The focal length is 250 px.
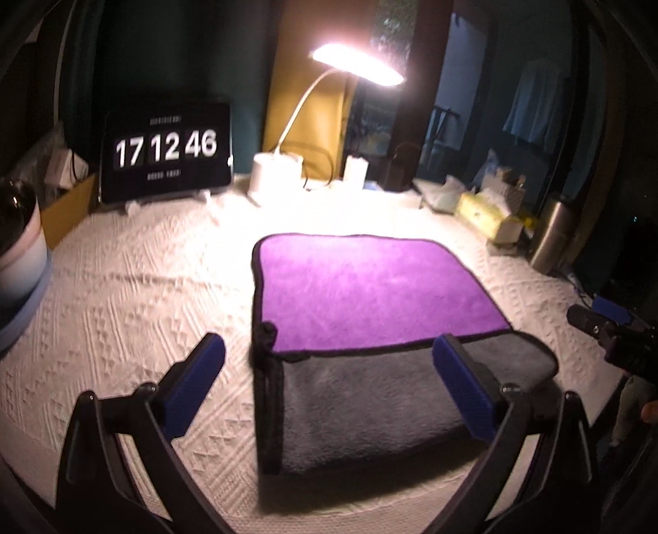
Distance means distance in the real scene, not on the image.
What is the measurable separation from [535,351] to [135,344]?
1.295 ft

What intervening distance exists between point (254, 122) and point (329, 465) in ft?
1.69

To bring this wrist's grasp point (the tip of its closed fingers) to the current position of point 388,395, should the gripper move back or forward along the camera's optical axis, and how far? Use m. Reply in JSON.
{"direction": "forward", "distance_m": 0.030}

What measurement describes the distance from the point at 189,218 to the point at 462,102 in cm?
249.2

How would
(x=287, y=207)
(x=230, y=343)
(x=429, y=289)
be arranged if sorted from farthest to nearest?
(x=287, y=207) → (x=429, y=289) → (x=230, y=343)

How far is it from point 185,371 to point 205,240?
251 mm

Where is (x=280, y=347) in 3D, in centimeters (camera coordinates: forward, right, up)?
(19.1, -3.7, -6.6)

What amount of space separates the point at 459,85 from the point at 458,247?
2309mm

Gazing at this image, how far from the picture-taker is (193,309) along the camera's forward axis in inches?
8.16

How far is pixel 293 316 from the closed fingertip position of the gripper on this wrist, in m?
0.10

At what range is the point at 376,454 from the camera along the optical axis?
0.12 metres

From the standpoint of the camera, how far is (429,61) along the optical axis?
0.44 meters

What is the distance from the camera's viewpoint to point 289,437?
4.83 inches

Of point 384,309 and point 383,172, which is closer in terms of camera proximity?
point 384,309

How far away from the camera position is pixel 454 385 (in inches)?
3.43

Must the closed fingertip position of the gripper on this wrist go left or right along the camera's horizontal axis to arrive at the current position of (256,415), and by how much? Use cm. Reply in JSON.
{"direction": "left", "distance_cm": 4.8}

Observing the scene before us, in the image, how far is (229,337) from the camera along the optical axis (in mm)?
193

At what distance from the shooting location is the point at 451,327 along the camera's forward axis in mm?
239

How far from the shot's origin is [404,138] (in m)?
0.58

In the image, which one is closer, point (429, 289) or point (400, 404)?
point (400, 404)

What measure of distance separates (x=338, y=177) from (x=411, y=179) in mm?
243

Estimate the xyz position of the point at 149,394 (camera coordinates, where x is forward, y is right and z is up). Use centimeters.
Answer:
(6.1, -5.9, -4.4)

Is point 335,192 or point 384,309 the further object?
point 335,192

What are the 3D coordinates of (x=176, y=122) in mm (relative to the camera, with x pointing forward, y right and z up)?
(331, -262, 249)

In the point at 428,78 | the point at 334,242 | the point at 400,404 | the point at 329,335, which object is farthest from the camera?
the point at 428,78

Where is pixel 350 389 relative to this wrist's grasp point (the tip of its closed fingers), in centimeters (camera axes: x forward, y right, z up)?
(3.1, 1.7, -5.3)

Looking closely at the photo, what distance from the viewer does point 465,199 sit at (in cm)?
45.4
